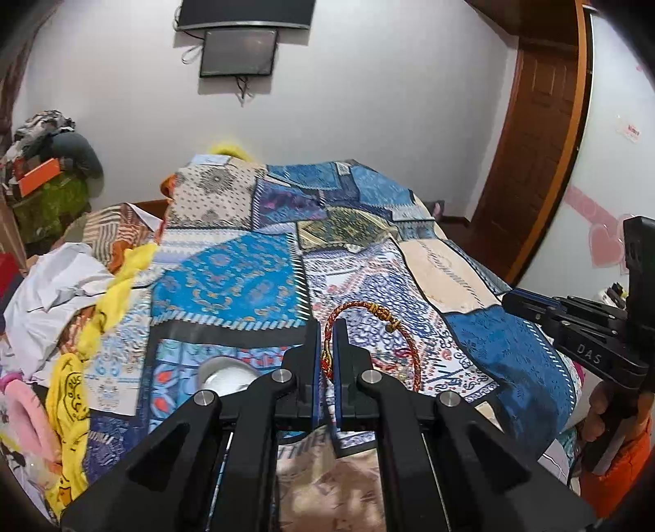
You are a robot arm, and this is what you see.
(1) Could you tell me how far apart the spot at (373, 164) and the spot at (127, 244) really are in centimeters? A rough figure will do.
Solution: 151 centimeters
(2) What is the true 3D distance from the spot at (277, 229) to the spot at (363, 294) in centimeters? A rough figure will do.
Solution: 28 centimeters
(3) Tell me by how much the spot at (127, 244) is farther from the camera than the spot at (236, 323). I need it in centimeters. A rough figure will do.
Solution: 39 centimeters
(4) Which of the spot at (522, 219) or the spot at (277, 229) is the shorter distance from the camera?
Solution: the spot at (277, 229)
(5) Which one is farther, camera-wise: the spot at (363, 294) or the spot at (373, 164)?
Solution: the spot at (373, 164)
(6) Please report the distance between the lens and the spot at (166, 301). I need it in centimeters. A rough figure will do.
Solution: 28 centimeters
